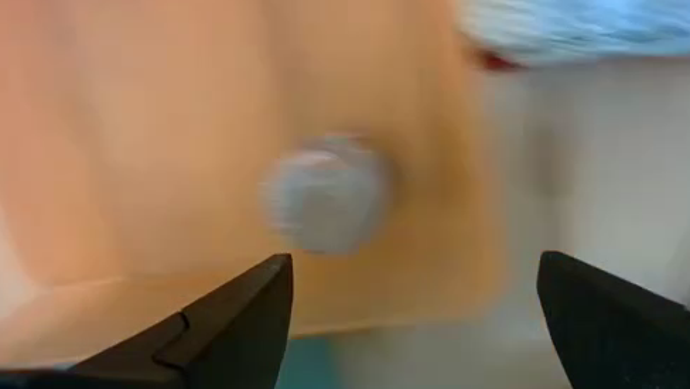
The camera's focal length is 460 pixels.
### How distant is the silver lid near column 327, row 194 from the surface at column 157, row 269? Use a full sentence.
distance from the surface at column 157, row 269 to the silver lid near column 327, row 194 is roughly 13.1cm

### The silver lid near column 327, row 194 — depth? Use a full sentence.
The z-distance from the camera to the silver lid near column 327, row 194 is 15.0cm.

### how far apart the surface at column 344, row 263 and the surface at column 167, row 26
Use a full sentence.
The surface at column 344, row 263 and the surface at column 167, row 26 are 13.4cm apart.

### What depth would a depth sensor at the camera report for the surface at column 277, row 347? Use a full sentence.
The surface at column 277, row 347 has a depth from the camera of 9.5cm.

